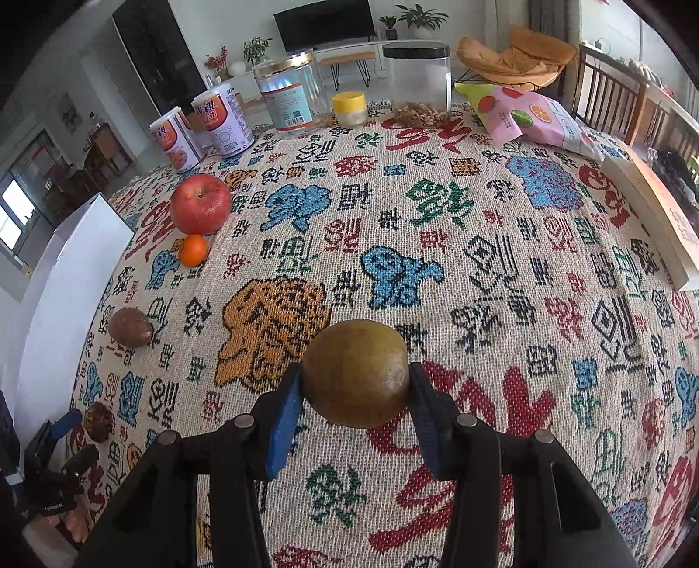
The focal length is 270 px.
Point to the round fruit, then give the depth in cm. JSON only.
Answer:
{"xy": [356, 373], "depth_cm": 10.0}

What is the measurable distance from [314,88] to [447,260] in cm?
30.2

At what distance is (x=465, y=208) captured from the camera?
0.689 ft

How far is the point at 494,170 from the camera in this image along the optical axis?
230 mm

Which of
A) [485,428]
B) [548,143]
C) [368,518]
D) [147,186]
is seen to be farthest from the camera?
[147,186]

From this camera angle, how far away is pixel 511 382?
0.455 ft

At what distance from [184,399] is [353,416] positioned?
0.502ft

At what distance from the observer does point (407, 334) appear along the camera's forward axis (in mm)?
166

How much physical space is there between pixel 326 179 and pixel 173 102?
11.376ft

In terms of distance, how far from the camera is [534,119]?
0.21m

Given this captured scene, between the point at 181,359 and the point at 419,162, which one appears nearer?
the point at 181,359

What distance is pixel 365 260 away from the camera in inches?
7.91

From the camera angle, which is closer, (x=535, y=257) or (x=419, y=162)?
(x=535, y=257)

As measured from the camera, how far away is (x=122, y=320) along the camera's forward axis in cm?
17.9

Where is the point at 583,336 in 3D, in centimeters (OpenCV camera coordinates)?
(16.2, 2.5, 13.8)

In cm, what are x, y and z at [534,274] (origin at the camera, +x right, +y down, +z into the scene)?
(13.7, -2.0, 16.9)

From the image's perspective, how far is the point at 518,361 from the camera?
144 millimetres

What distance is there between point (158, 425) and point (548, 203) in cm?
40.1
